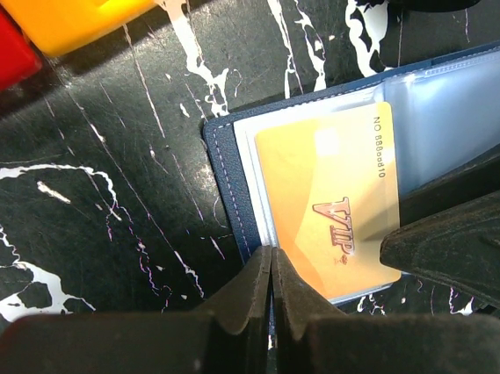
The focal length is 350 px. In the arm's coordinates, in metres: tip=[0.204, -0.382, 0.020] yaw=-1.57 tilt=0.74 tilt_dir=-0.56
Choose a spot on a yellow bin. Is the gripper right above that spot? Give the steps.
Yellow bin: at (59, 26)
Where the gripper would land: (265, 251)
Error right in the image ≈ -0.066 m
Error up in the image ≈ 0.076 m
Image right, in the arm's axes = (cos(yaw), sin(yaw)) = (cos(-1.57), sin(-1.57)) = (0.001, -1.000)
Image up, in the arm's axes = (-sin(yaw), cos(yaw)) = (1.000, 0.001)
Move = error right × image right + error up × image up = -0.066 × (0.001, -1.000) + 0.076 × (1.000, 0.001) = (0.076, 0.066) m
New position = tip + move = (0.204, -0.382) + (0.076, 0.066) = (0.280, -0.316) m
Length of the move = √(0.076² + 0.066²) = 0.101 m
Lined up (within 0.02 m)? 0.101 ≥ 0.02, so no
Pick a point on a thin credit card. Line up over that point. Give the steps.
Thin credit card: at (329, 166)
Where the gripper would land: (265, 251)
Error right in the image ≈ 0.020 m
Error up in the image ≈ 0.039 m
Image right, in the arm's axes = (cos(yaw), sin(yaw)) = (cos(-1.57), sin(-1.57)) = (0.001, -1.000)
Image up, in the arm's axes = (-sin(yaw), cos(yaw)) = (1.000, 0.001)
Move = error right × image right + error up × image up = 0.020 × (0.001, -1.000) + 0.039 × (1.000, 0.001) = (0.039, -0.020) m
New position = tip + move = (0.204, -0.382) + (0.039, -0.020) = (0.243, -0.402) m
Length of the move = √(0.039² + (-0.020)²) = 0.044 m
Lined up already (within 0.02 m)? 0.044 ≥ 0.02, so no
